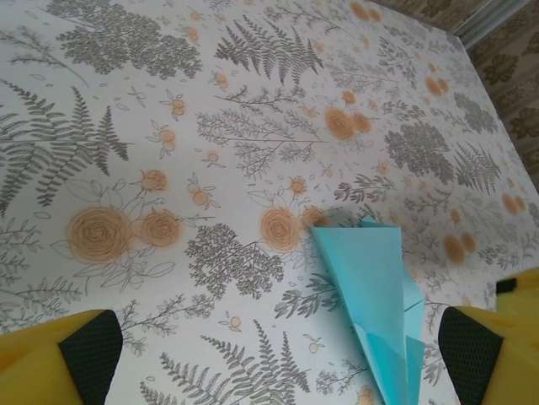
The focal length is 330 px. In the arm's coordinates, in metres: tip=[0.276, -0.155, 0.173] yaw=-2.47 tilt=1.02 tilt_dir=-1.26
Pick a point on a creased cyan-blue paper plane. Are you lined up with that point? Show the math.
Creased cyan-blue paper plane: at (382, 297)
Going straight down, the gripper lands at: (160, 349)
Gap right in the picture ≈ 0.163 m
Gap up in the picture ≈ 0.041 m
Picture right, in the arm's axes = (cos(yaw), sin(yaw)) = (cos(-2.47), sin(-2.47)) = (-0.783, -0.622)
Picture up, in the arm's axes = (-sin(yaw), cos(yaw)) = (0.622, -0.783)
Move = gap right × picture right + gap up × picture up = 0.163 × (-0.783, -0.622) + 0.041 × (0.622, -0.783) = (-0.102, -0.133) m
Goal = tip + move = (0.276, -0.155) + (-0.102, -0.133) = (0.174, -0.288) m
Length of the move = √((-0.102)² + (-0.133)²) = 0.168 m
Lined up (within 0.02 m)? 0.168 ≥ 0.02, so no
